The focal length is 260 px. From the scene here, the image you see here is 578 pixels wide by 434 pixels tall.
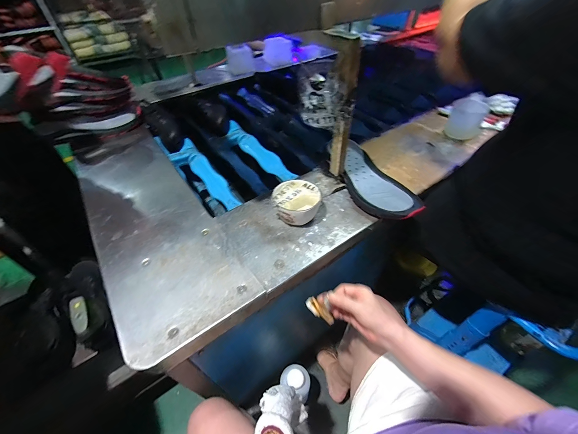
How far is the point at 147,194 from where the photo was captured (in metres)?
0.675

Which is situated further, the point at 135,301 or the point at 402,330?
the point at 135,301

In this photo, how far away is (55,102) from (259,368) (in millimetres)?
1130

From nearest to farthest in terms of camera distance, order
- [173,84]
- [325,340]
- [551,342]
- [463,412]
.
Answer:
[463,412] → [551,342] → [325,340] → [173,84]

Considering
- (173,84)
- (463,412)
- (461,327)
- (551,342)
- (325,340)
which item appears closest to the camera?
(463,412)

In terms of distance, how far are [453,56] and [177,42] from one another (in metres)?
0.480

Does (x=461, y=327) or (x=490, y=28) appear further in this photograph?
(x=461, y=327)

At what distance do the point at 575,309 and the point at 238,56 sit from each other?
1.556 m

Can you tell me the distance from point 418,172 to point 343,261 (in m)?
0.596

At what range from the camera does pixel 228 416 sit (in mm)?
529

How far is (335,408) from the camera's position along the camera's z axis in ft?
2.973

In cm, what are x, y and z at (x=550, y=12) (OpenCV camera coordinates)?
(32.1, -25.0, 31.4)

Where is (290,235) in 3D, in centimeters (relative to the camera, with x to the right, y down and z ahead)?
(0.3, 4.0, 56.2)

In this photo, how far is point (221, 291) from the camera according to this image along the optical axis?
0.472 meters

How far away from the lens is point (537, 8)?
0.325 meters

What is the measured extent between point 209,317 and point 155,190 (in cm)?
41.3

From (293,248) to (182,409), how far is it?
2.802 feet

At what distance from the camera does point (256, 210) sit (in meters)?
0.618

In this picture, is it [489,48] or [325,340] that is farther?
[325,340]

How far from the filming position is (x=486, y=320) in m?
0.651

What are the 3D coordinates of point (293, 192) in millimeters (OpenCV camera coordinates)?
(11, -55, 572)

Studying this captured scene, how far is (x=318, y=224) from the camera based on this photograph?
1.888ft

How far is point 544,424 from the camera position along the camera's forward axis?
0.259m
